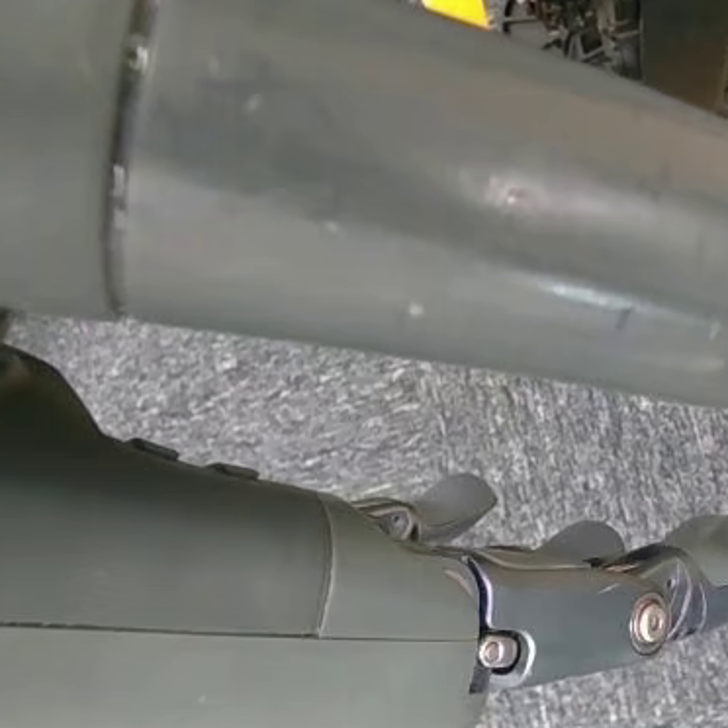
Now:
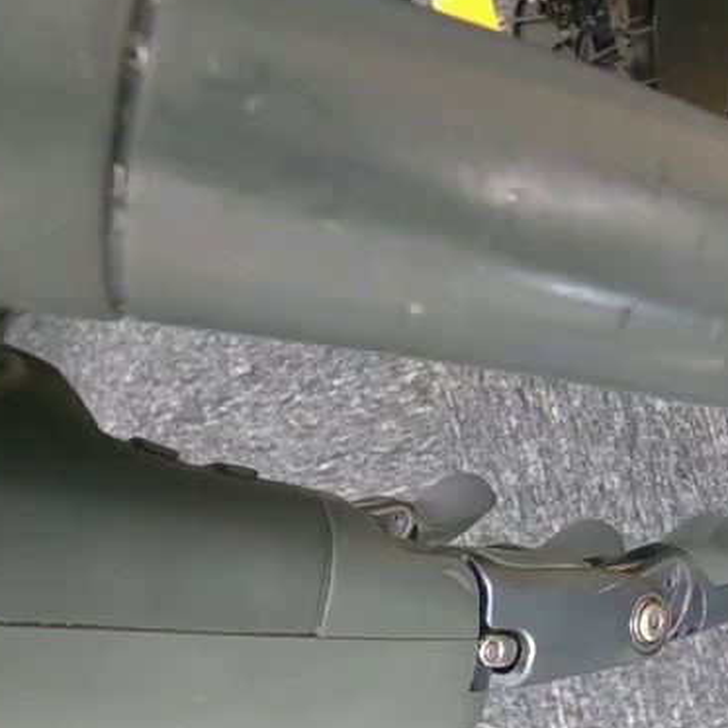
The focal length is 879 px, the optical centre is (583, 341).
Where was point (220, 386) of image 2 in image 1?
[206, 381]
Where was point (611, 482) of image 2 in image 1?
[595, 481]
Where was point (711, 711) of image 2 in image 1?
[692, 708]
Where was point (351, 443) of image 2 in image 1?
[337, 439]
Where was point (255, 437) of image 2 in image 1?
[241, 432]
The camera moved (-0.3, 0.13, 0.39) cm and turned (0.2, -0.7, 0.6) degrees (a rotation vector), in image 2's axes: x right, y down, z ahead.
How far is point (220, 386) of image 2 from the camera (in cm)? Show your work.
Match in image 1: (206, 381)
Lens distortion: small
With the camera's turn undone = (206, 381) rotated by (-0.2, 0.7, -0.6) degrees = (219, 388)
Shift in y = 388 - 386 = 2 px, too small to triangulate
Depth by eye ≈ 90.6 cm
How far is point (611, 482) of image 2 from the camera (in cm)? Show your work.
Match in image 1: (595, 481)
Lens distortion: small
With the camera's turn undone = (595, 481) rotated by (-0.2, 0.7, -0.6) degrees = (607, 484)
Shift in x = 607 - 611 = -4 px, too small to triangulate
Depth by eye ≈ 70.1 cm
